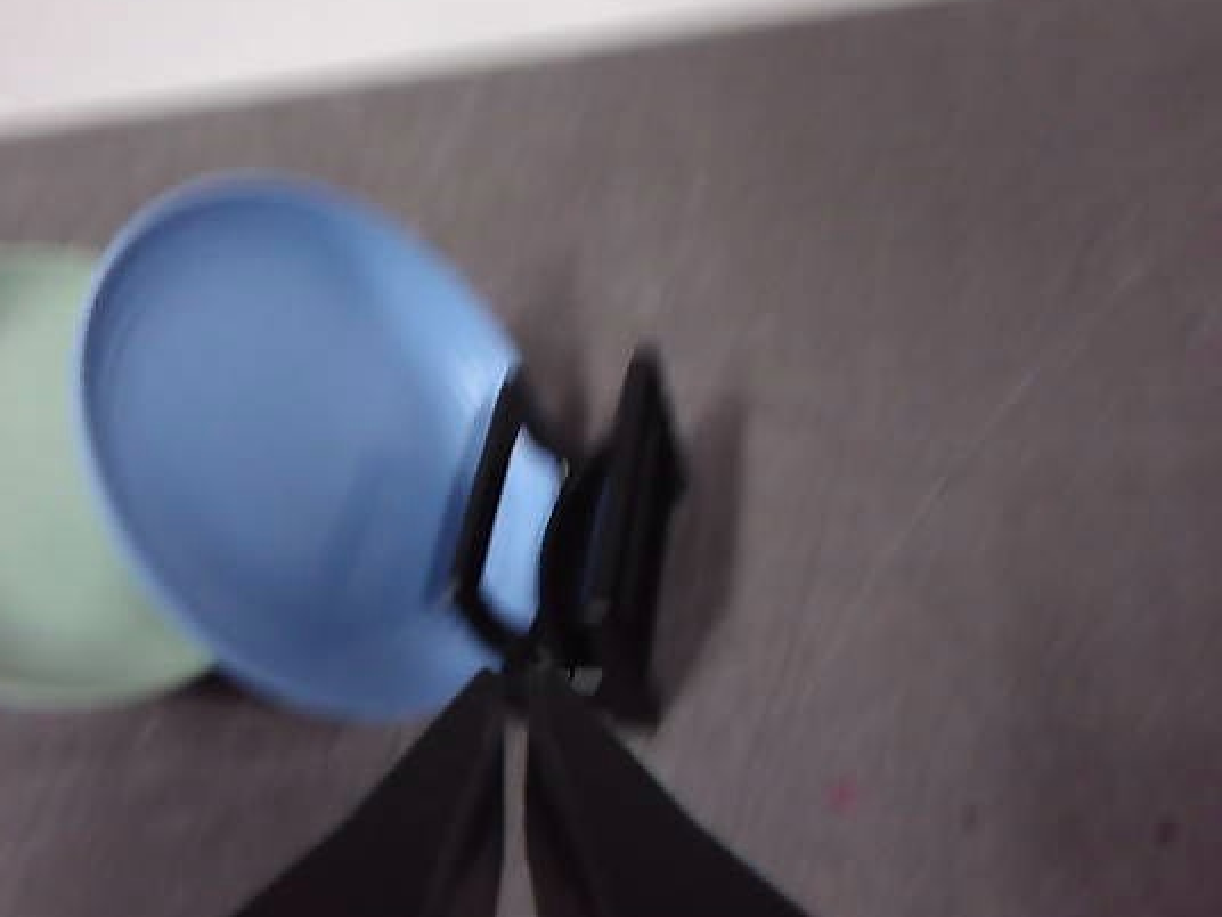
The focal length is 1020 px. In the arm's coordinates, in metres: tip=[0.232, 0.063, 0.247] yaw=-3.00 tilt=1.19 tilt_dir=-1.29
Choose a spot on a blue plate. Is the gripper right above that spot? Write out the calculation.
Blue plate: pixel (290, 436)
Where the gripper would land: below the picture
Offset right in the picture ≈ -0.124 m
Offset up in the picture ≈ 0.202 m
Picture right, in the arm's axes = (cos(yaw), sin(yaw)) = (cos(-3.00), sin(-3.00)) = (-0.990, -0.141)
Picture up, in the arm's axes = (-sin(yaw), cos(yaw)) = (0.141, -0.990)
Move = offset right * picture right + offset up * picture up = -0.124 * (-0.990, -0.141) + 0.202 * (0.141, -0.990) = (0.151, -0.182) m
Goal = tip + move = (0.232, 0.063) + (0.151, -0.182) = (0.383, -0.119) m
Distance to move = sqrt(0.151^2 + (-0.182)^2) = 0.236 m
Lined up (within 0.02 m)? 0.236 >= 0.02, so no
